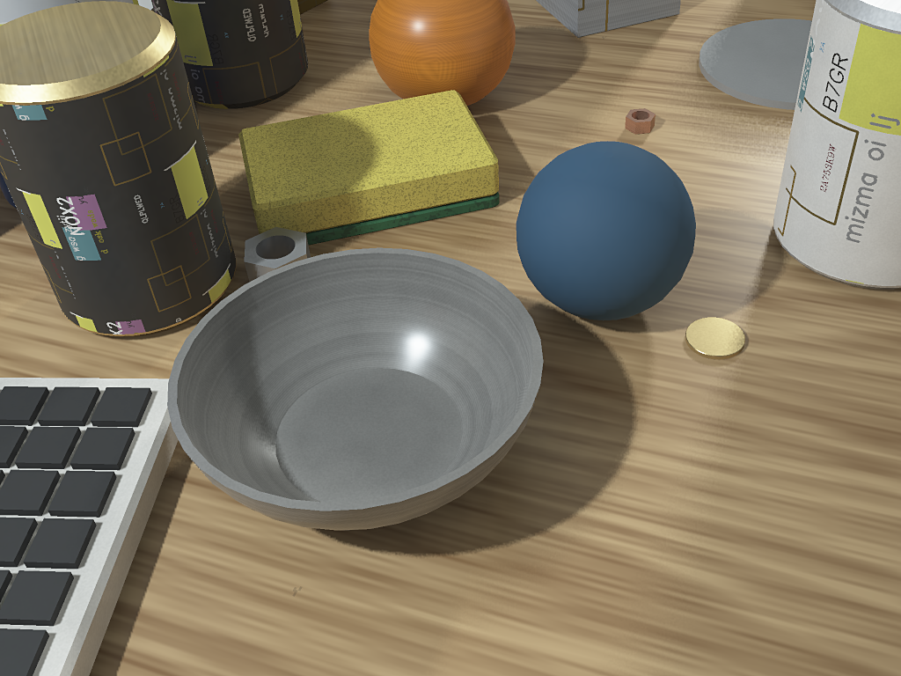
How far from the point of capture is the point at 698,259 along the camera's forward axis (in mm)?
399

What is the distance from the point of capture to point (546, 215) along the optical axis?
0.338 meters

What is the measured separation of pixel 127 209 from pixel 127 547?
4.75 inches

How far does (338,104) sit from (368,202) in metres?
0.124

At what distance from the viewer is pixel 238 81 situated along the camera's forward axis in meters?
0.504

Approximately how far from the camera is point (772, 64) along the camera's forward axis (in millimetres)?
510

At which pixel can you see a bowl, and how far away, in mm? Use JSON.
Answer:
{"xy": [356, 386], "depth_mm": 350}

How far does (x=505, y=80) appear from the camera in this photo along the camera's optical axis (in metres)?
0.525

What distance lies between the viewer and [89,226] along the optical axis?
344 mm

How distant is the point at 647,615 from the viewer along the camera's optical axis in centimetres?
27.8

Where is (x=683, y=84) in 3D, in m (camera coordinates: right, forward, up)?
(0.123, 0.509, 0.135)

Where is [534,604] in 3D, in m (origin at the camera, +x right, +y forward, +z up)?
(0.025, 0.283, -0.078)

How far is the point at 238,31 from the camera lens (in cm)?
48.7

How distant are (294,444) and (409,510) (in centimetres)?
7.3

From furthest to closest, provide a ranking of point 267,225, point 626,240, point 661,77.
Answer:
point 661,77, point 267,225, point 626,240

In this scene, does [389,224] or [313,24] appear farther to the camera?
[313,24]

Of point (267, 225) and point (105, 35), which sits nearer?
point (105, 35)

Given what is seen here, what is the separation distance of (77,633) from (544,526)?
140 mm

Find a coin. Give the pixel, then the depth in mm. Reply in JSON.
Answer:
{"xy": [714, 338], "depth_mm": 360}
